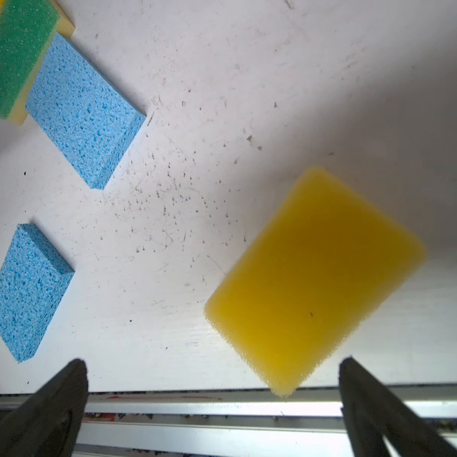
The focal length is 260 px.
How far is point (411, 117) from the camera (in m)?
0.141
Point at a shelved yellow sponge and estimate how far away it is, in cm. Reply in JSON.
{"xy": [330, 258], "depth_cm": 13.6}
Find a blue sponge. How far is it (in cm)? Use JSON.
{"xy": [35, 275], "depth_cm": 25.5}
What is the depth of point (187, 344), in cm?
20.5
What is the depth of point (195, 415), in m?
0.209
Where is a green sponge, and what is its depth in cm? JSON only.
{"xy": [30, 21], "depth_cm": 23.4}
